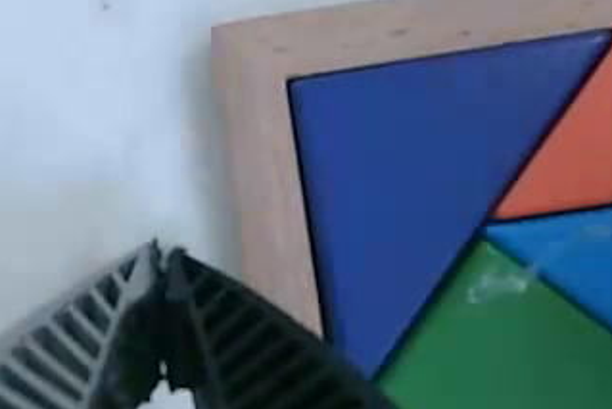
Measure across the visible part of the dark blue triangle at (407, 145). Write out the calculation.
Actual size ~ 3.4 cm
Edge pixels: (310, 76), (492, 206)
Apparent size = sqrt((492 - 310)**2 + (206 - 76)**2) = 224 px
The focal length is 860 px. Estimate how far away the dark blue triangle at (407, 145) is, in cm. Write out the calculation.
Depth = focal length * actual size / apparent size = 860 * 3.4 / 224 = 13.1 cm
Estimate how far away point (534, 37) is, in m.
0.135
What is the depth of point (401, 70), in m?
0.135
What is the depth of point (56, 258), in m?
0.142
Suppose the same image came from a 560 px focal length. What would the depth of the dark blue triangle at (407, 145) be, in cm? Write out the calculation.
Depth = focal length * actual size / apparent size = 560 * 3.4 / 224 = 8.5 cm
